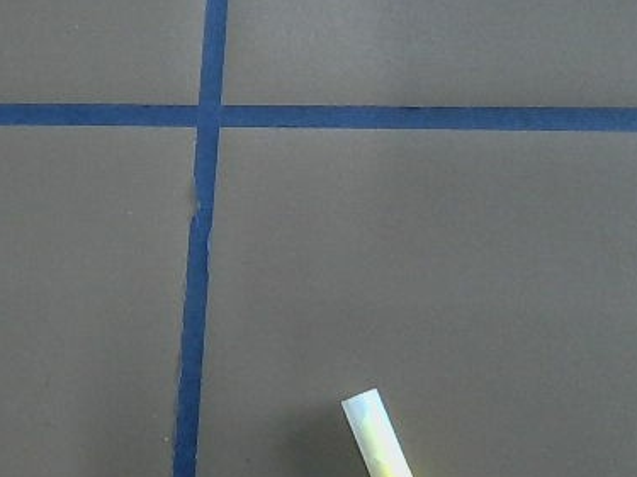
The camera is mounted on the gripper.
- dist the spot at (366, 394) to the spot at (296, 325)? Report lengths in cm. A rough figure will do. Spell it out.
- Four centimetres.
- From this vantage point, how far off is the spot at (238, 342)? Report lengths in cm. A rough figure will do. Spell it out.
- Thirty-three centimetres.
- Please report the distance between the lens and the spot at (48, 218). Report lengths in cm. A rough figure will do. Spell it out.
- Thirty-five centimetres.
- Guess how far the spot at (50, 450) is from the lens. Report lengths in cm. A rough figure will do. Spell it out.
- Thirty-three centimetres.
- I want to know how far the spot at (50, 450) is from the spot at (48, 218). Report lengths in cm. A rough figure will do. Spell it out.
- Ten centimetres.
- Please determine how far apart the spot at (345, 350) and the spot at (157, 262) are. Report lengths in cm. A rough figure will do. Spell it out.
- Nine centimetres.
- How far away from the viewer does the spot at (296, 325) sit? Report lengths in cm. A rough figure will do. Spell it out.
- Thirty-three centimetres.
